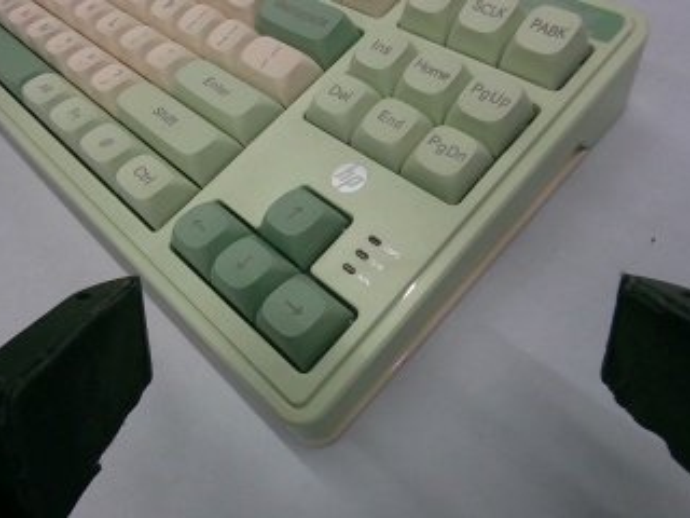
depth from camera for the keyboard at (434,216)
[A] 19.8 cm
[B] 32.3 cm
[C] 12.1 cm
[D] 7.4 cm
[C]
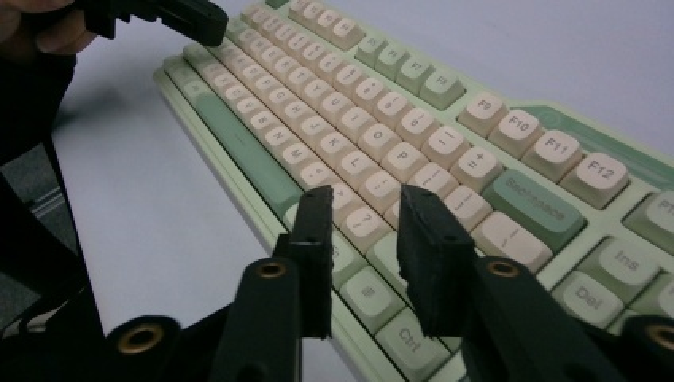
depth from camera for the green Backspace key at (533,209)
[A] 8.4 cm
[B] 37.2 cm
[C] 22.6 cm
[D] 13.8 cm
[D]
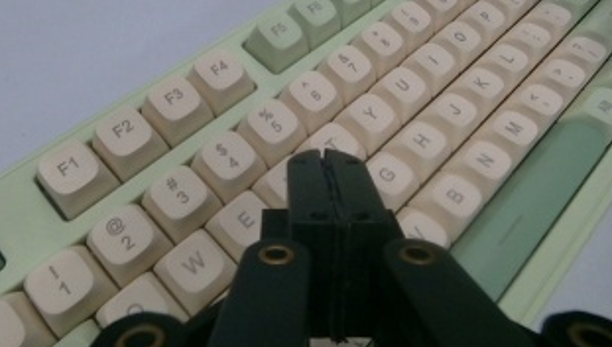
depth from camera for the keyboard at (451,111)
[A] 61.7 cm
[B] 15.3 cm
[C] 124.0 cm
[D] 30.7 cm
[B]
